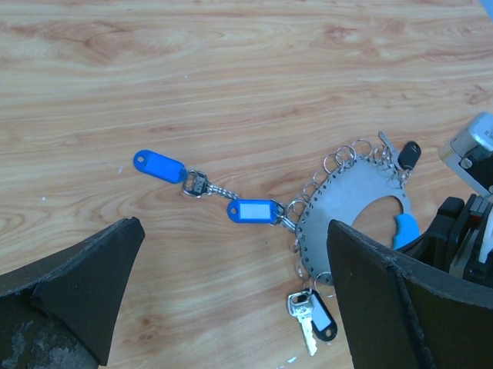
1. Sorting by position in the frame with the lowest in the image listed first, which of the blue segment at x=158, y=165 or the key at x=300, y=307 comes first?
The key
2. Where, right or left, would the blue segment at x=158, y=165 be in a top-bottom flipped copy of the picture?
Left
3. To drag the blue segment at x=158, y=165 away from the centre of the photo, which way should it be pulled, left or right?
Left
